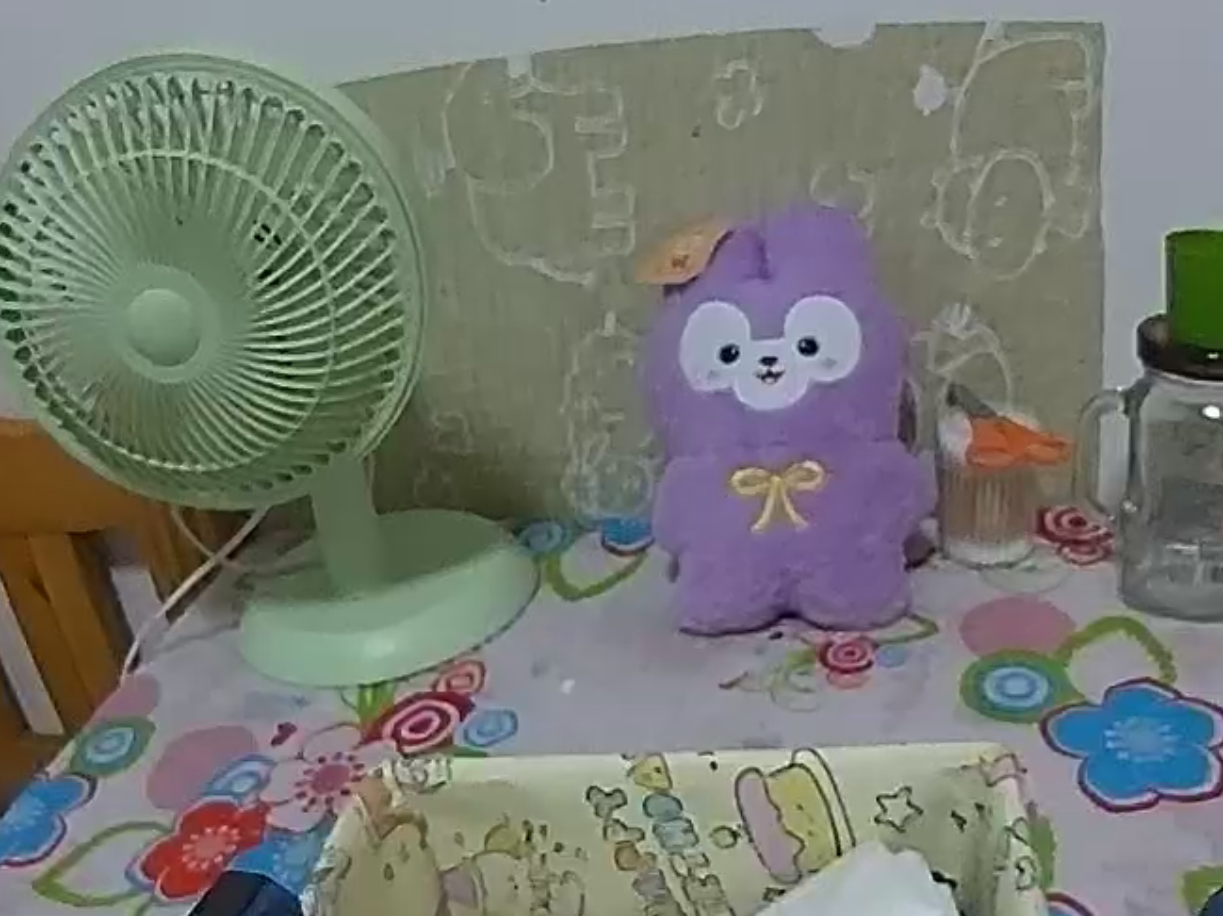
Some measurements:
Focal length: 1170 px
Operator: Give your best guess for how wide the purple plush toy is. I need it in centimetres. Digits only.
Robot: 12.0
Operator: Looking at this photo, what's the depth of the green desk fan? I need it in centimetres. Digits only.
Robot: 41.8
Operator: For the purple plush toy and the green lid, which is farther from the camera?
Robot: purple plush toy
